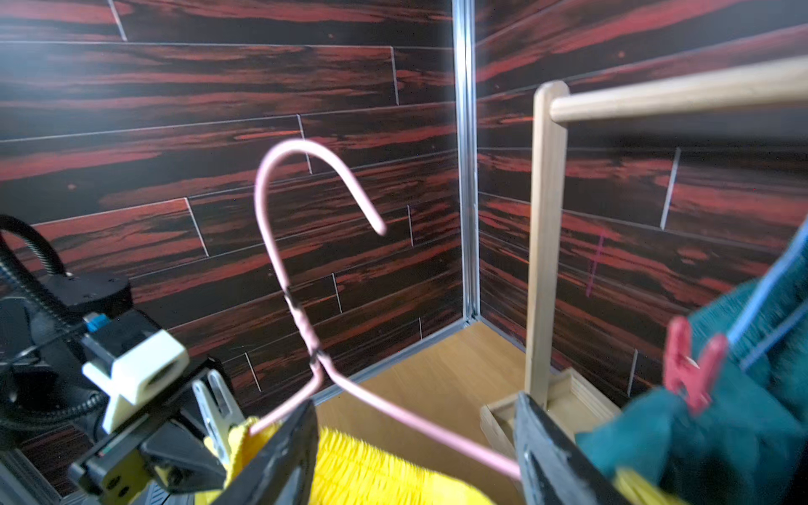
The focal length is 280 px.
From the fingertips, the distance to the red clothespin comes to 174mm.
